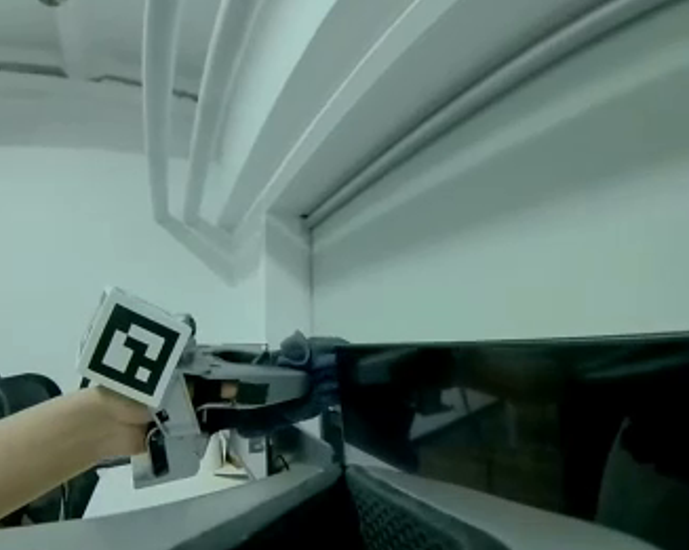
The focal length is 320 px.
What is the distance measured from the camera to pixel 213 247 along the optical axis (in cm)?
215.4

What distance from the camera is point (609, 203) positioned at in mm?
437

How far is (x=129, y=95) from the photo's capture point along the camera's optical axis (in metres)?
2.119

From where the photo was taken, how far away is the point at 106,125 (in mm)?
1969

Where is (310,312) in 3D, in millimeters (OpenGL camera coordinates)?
(-156, -173, -1450)

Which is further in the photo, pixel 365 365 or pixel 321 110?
pixel 321 110

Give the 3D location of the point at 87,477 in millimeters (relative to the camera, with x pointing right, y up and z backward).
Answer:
(-884, -658, -773)

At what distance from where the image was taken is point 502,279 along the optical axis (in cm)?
61.9

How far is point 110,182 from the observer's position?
74.59 inches

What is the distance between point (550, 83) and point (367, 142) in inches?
20.99

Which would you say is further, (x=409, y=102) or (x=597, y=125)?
(x=409, y=102)

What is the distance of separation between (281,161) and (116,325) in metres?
1.320

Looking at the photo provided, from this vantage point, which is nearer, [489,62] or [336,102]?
[489,62]

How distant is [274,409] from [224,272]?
201.4 centimetres

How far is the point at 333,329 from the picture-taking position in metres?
1.257

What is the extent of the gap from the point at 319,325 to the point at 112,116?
2.265 m

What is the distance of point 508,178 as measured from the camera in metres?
0.623

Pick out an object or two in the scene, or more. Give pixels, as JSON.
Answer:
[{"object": "monitor", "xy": [687, 424]}]
